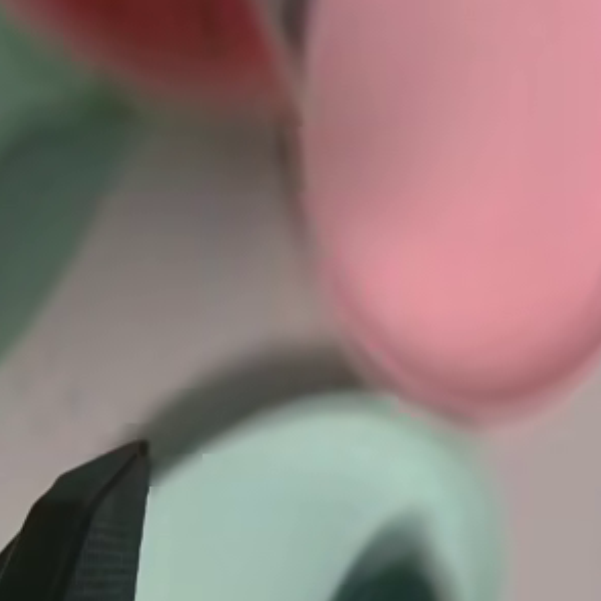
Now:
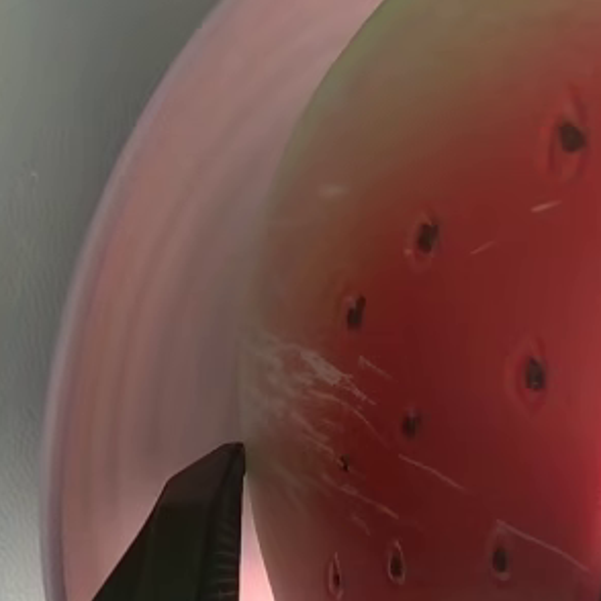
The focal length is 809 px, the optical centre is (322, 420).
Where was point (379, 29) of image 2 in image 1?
out of view
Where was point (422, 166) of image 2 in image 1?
out of view
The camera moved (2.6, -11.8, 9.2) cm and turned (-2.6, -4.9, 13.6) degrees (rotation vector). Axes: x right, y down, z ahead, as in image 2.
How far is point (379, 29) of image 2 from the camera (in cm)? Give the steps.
In image 1: out of view, so can't triangulate
Depth ≈ 10.4 cm
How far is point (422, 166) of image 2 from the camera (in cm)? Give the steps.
In image 1: out of view, so can't triangulate
Depth ≈ 9.9 cm
